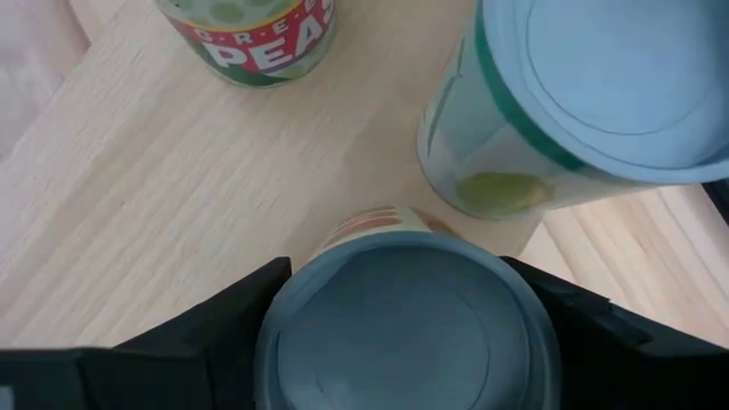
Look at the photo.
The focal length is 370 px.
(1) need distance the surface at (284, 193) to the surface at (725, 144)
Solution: Just about 5.1 inches.
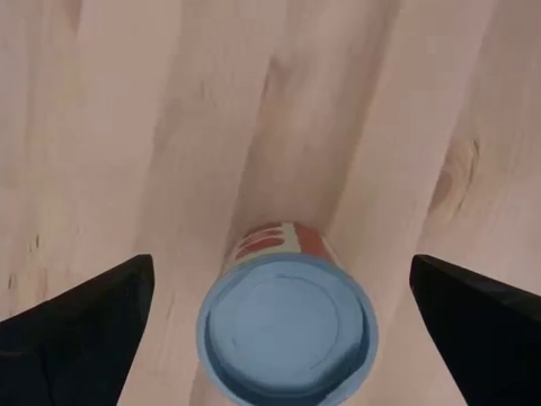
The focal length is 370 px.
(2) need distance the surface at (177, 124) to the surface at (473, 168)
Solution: Just about 5.6 inches.
